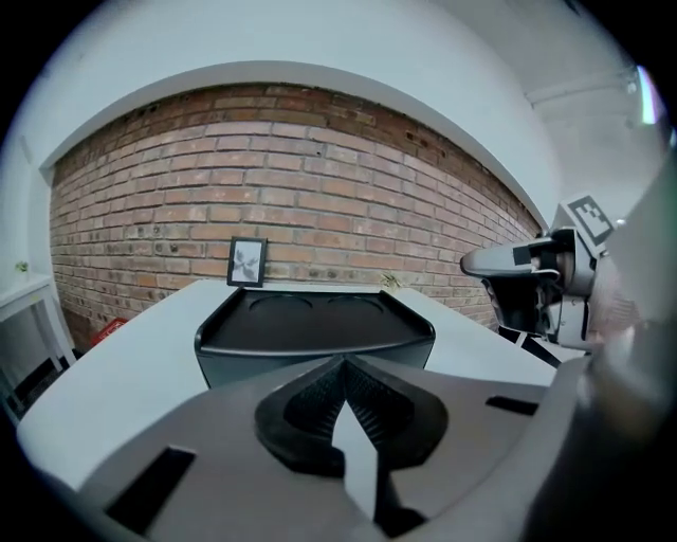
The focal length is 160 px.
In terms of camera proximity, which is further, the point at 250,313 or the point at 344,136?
the point at 344,136

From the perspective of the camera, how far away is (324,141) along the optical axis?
1.432 ft

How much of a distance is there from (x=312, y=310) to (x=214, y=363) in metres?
0.127

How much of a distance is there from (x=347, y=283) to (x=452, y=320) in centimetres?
35.2

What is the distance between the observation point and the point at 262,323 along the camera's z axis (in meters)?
0.159

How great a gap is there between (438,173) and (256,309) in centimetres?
80.4

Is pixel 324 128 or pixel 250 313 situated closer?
pixel 250 313

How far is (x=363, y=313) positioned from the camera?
21.2 cm

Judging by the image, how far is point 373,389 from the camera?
0.073 metres

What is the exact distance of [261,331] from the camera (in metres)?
0.145

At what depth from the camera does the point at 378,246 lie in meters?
0.567

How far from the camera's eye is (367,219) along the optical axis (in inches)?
21.07

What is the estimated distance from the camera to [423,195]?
0.566m

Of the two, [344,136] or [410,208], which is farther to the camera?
[410,208]

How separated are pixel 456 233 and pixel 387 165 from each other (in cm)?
45.4

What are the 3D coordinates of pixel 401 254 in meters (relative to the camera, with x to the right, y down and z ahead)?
(0.236, -0.071, 0.599)

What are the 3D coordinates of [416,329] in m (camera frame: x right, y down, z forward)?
(0.091, 0.070, 0.178)
